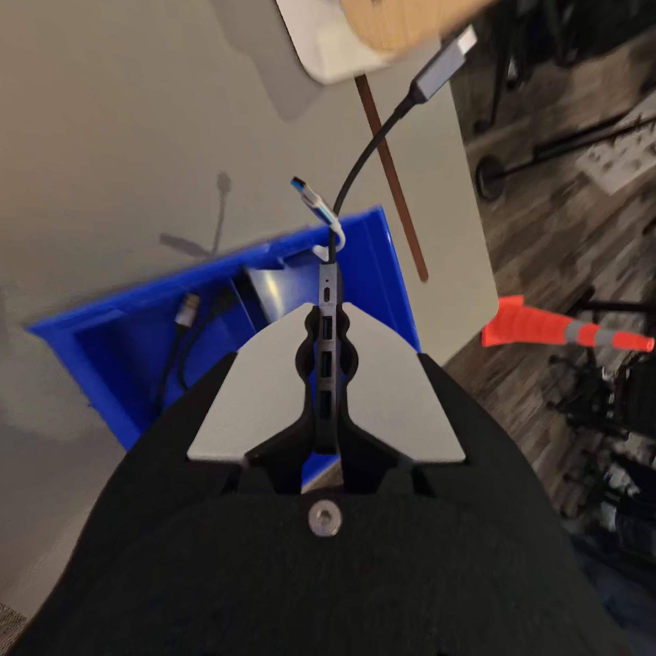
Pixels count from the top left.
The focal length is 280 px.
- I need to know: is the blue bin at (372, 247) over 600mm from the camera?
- Nope
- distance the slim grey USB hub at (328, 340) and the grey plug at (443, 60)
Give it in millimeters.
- 140mm
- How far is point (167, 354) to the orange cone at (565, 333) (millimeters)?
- 1726mm
